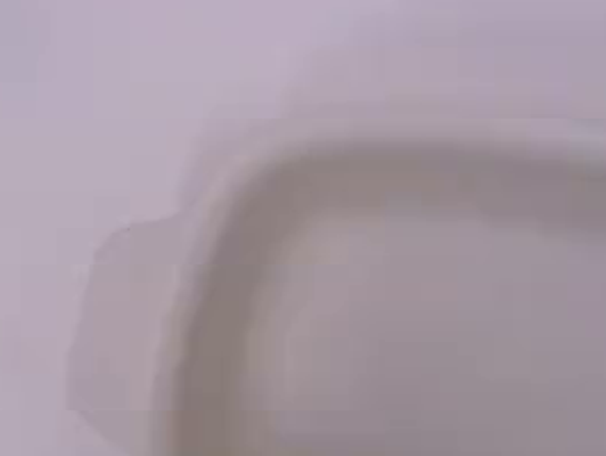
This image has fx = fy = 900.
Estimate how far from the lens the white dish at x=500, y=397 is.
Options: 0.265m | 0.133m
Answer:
0.265m
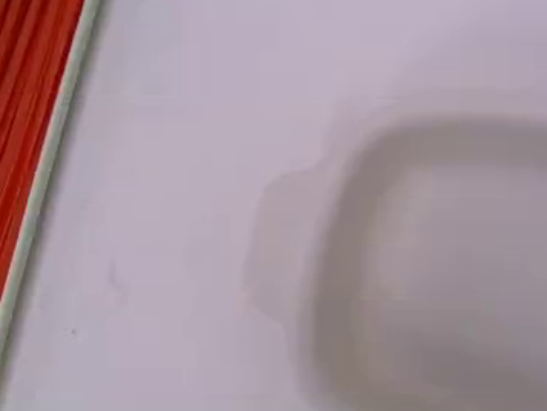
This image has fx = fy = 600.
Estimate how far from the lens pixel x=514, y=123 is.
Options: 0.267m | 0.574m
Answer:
0.267m
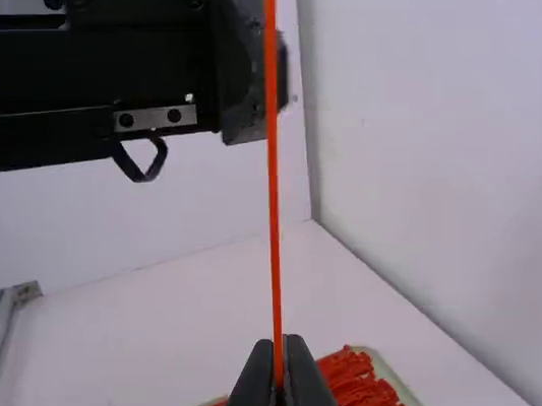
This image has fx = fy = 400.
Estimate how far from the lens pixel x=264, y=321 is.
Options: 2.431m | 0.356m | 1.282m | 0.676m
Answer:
0.676m
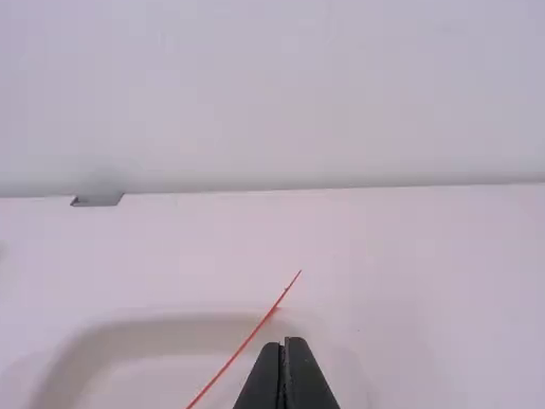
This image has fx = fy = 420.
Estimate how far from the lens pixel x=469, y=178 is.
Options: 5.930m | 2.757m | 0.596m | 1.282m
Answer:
0.596m
